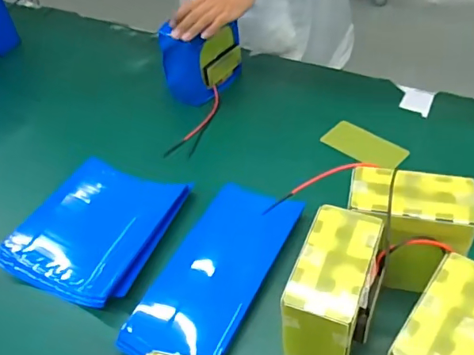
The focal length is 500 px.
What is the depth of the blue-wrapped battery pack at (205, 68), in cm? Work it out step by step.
Edge pixels: (236, 21), (174, 97)
Real size ≈ 19.1 cm
Size in the image = √((236 - 174)² + (97 - 21)²) = 98 px
Distance = focal length × real size / size in the image = 500 × 19.1 / 98 = 97.4 cm
